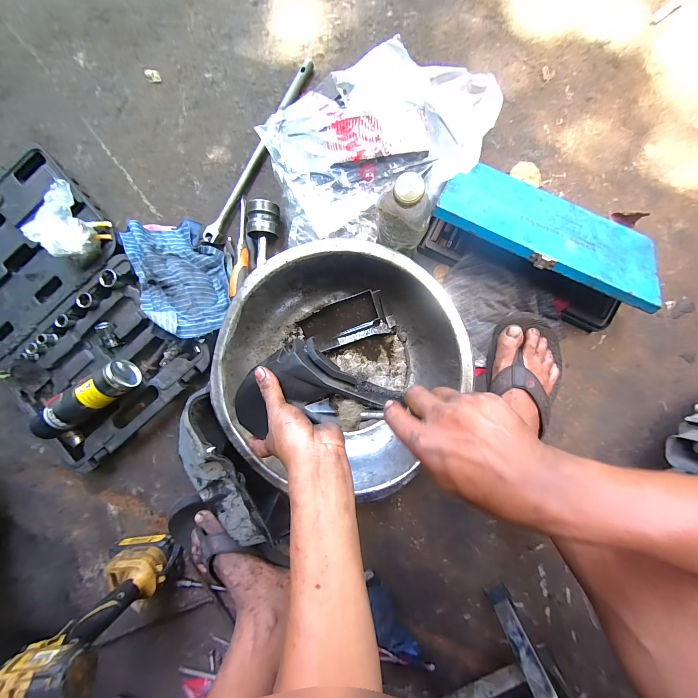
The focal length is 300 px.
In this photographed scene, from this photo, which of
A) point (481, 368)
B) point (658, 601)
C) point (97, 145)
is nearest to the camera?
point (658, 601)

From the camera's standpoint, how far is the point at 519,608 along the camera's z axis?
1.710 feet

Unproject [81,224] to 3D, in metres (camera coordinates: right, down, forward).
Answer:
(-0.430, -0.200, 0.481)

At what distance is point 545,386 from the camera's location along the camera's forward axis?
1.489 feet

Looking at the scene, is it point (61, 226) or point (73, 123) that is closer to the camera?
point (61, 226)

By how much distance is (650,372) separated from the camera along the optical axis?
49.1cm

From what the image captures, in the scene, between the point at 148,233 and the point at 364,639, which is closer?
the point at 364,639

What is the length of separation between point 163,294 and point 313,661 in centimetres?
49.2

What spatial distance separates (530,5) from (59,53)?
0.837m

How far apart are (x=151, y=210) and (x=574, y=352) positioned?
0.773 meters

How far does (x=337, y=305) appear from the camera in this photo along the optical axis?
48.2 centimetres

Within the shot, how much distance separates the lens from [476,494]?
20.8 cm

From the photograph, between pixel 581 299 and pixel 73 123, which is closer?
pixel 581 299

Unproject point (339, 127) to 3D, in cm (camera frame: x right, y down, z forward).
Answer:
(-1.4, -31.9, 43.1)

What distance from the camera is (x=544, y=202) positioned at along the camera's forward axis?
452 mm

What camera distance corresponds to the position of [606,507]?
0.186 metres

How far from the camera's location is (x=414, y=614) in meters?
0.528

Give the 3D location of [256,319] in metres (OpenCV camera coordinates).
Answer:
(-0.145, -0.046, 0.467)

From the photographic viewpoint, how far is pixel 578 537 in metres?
0.192

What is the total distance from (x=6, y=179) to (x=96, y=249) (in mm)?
212

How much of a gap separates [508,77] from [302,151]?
1.218ft

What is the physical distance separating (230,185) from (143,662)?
3.090 feet

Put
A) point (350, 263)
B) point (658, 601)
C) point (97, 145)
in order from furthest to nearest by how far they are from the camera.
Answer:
point (97, 145)
point (350, 263)
point (658, 601)
